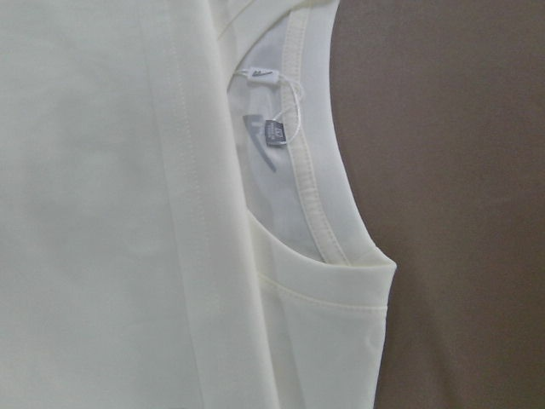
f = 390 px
how far away is the surface at [134, 53] from the camera in this shot
[inches] Tell me briefly. 9.2 inches, roughly.
Calculate the distance from the surface at [387, 291] to the surface at [439, 240]. [inches] Tell me briefly. Roughly 1.6 inches.
How far is the surface at [387, 291] from me, looking through this camera? [inches] Tell me briefly. 8.0 inches, roughly.
